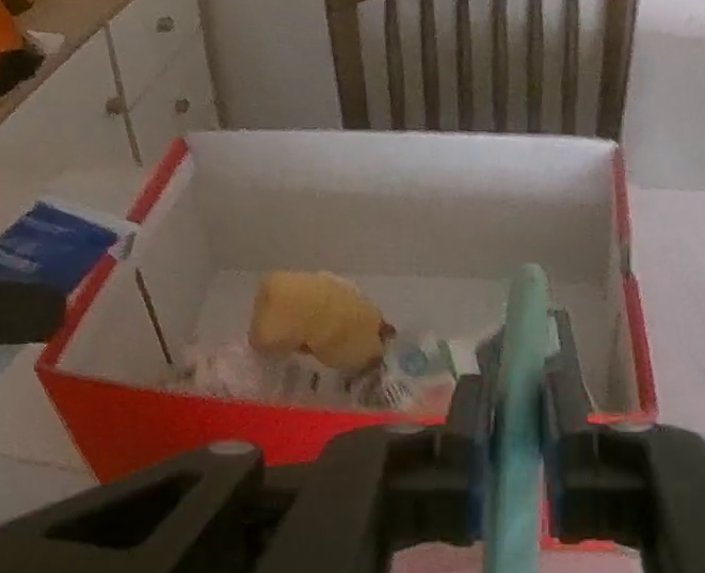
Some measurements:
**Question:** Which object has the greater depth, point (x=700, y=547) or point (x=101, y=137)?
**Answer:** point (x=101, y=137)

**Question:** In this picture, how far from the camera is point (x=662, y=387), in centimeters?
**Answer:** ~43.6 cm

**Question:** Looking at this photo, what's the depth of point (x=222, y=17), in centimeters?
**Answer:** ~124.9 cm

